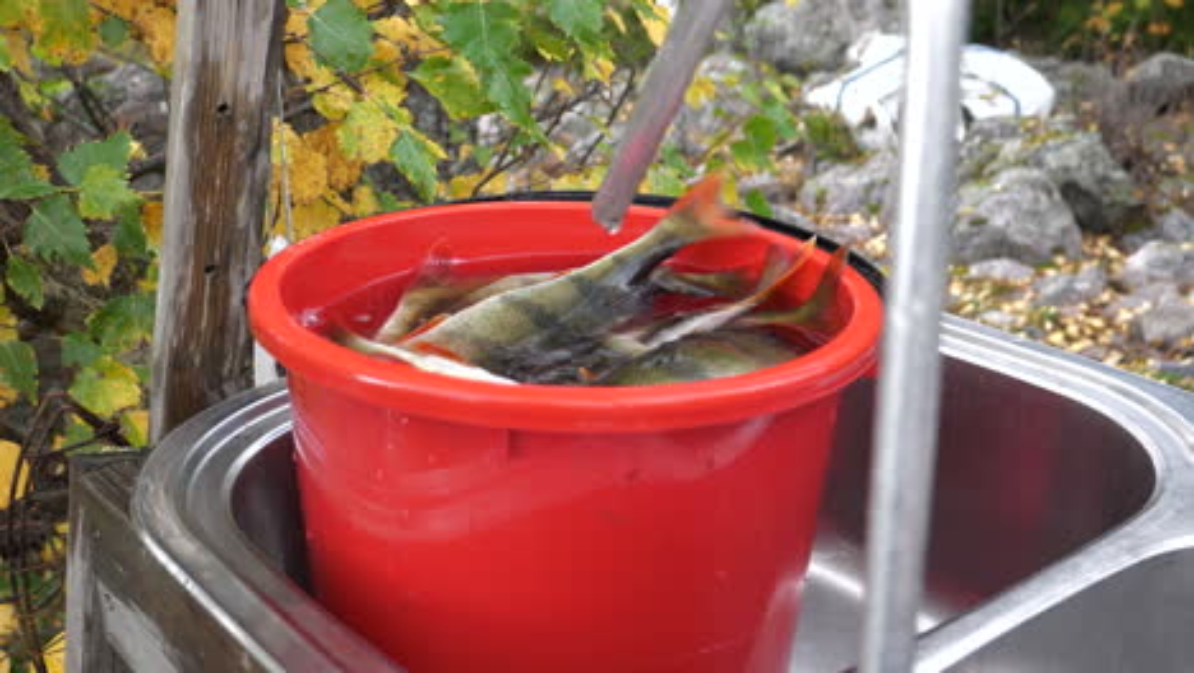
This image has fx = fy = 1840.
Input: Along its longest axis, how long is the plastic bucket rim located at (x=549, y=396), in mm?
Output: ~270 mm
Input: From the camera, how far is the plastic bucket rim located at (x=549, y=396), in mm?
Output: ~799 mm
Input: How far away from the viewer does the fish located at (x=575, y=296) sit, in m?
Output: ~0.918 m
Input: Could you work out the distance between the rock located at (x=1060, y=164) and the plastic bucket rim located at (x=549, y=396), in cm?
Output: ~328.8 cm
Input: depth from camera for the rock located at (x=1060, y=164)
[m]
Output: ~3.906 m
